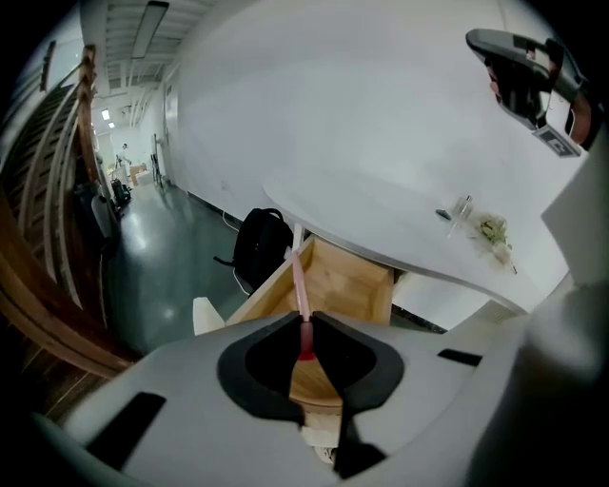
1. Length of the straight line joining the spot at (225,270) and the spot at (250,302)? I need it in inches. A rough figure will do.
Just about 40 in.
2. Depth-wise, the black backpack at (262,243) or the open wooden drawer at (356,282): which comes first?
The open wooden drawer is nearer the lens.
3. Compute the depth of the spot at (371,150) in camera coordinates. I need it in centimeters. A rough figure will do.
I'd estimate 54 cm.
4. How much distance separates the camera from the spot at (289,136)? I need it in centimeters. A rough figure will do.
70 cm.
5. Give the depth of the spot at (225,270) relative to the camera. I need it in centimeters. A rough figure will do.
Its depth is about 106 cm.
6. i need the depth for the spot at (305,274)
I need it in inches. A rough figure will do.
Roughly 16 in from the viewpoint.
